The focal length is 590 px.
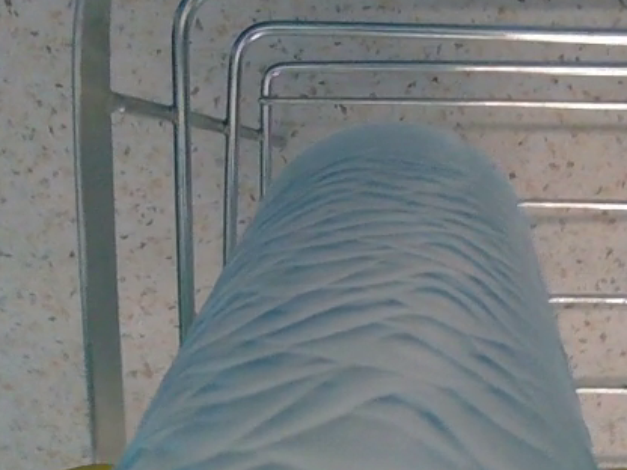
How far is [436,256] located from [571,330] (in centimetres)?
13.4

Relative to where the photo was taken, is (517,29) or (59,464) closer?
(517,29)

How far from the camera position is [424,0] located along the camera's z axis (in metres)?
0.201

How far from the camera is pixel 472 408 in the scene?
7.4 centimetres

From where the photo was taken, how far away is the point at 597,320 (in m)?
0.205

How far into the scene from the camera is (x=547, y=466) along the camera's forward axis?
72 mm

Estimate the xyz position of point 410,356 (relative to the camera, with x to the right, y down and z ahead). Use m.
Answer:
(0.013, 0.017, 0.079)

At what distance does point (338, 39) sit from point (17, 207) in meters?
0.129

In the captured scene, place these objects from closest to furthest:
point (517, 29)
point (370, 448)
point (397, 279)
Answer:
point (370, 448)
point (397, 279)
point (517, 29)

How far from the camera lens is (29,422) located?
0.227m

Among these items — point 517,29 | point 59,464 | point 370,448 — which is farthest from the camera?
point 59,464

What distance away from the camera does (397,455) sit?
0.218ft

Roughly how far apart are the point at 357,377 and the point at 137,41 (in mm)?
172

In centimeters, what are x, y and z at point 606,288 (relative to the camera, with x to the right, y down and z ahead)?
(10.6, 1.9, 20.4)

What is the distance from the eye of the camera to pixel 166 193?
21.4 cm

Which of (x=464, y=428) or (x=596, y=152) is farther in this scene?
(x=596, y=152)

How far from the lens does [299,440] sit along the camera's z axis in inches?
2.70

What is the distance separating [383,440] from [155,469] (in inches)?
1.11

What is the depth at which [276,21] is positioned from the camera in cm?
20.5

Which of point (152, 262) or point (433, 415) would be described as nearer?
point (433, 415)

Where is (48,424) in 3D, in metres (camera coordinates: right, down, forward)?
(-0.102, 0.073, 0.226)

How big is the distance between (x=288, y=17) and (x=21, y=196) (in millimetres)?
114
